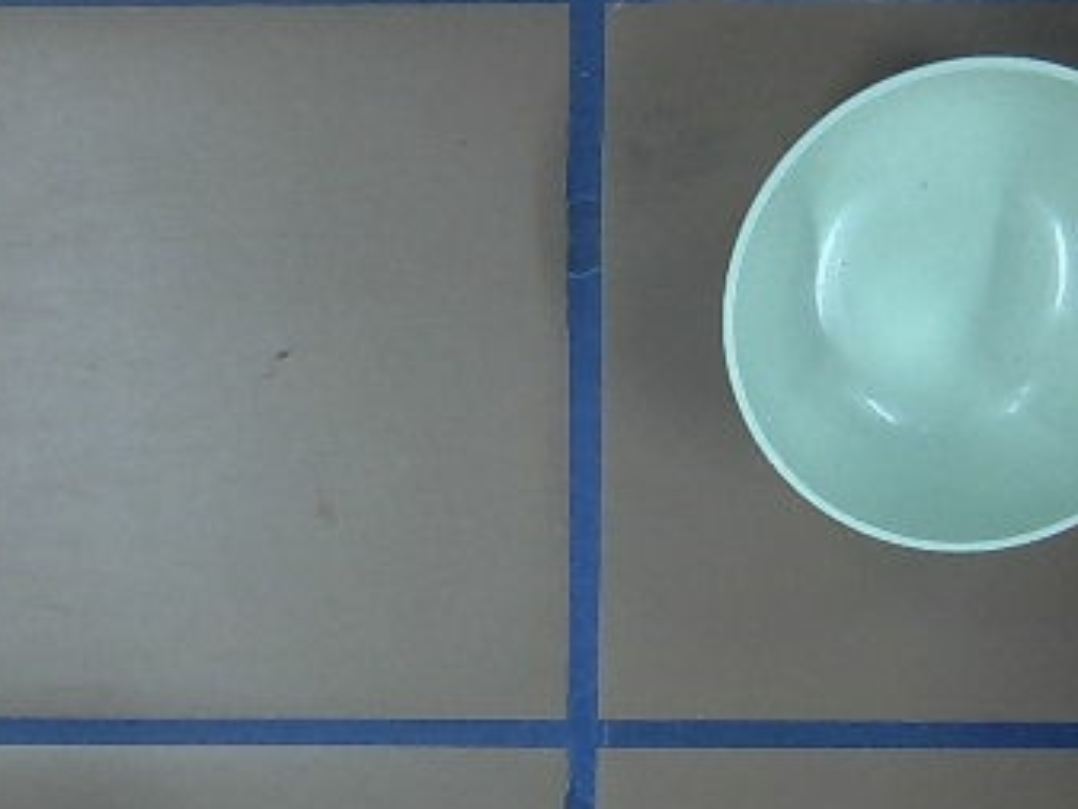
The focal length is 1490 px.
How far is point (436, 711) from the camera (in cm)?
49.1
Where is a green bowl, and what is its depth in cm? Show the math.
Position in the image: (977, 282)
Edge pixels: (975, 59), (975, 548)
Apparent size = 548 − 59 = 489 px
Real size ≈ 13.4 cm
Depth = focal length × real size ÷ apparent size = 1490 × 13.4 ÷ 489 = 40.8 cm
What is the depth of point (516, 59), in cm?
43.4
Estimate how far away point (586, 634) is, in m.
0.483
